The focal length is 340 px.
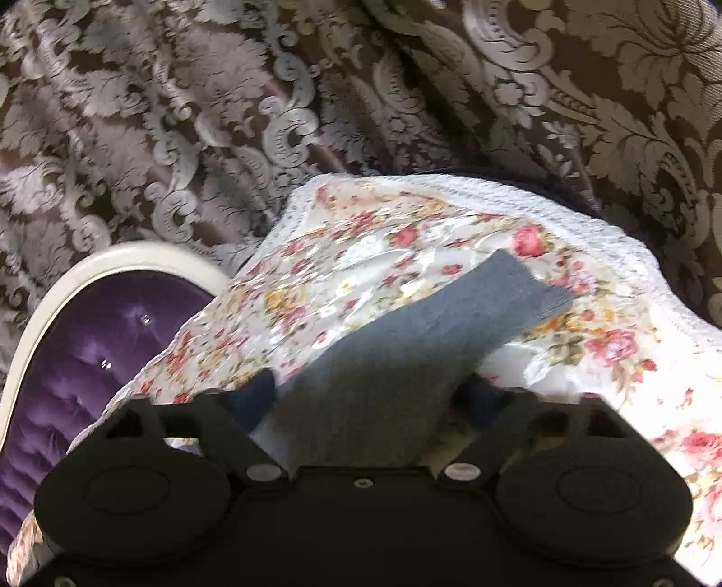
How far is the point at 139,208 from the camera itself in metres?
0.375

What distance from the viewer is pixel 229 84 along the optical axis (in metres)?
0.328

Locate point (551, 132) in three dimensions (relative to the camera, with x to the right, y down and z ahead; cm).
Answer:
(13.3, -11.6, 19.5)

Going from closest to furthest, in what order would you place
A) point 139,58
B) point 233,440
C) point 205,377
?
point 233,440, point 205,377, point 139,58

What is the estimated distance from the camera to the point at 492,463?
0.191 ft

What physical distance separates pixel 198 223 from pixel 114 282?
14.8 cm

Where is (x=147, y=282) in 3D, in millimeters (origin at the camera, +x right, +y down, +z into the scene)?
(-295, -16, 386)

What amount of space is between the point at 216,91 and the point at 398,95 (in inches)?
8.98

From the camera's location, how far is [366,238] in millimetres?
246

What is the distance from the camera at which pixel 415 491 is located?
0.170ft

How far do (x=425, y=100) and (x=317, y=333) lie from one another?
0.257 meters

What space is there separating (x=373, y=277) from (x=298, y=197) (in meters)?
0.220

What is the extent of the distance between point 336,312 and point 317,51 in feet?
1.098

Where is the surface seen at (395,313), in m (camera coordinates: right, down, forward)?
(0.014, 0.009, 0.161)

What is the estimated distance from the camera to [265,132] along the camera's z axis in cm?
37.3

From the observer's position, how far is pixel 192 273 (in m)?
0.421

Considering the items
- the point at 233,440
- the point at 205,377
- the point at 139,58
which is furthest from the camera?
the point at 139,58

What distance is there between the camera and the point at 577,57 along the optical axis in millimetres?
129

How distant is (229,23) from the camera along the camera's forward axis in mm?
274

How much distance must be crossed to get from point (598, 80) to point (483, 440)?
0.201 metres

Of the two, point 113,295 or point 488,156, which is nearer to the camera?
point 488,156

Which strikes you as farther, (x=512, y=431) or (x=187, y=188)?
(x=187, y=188)
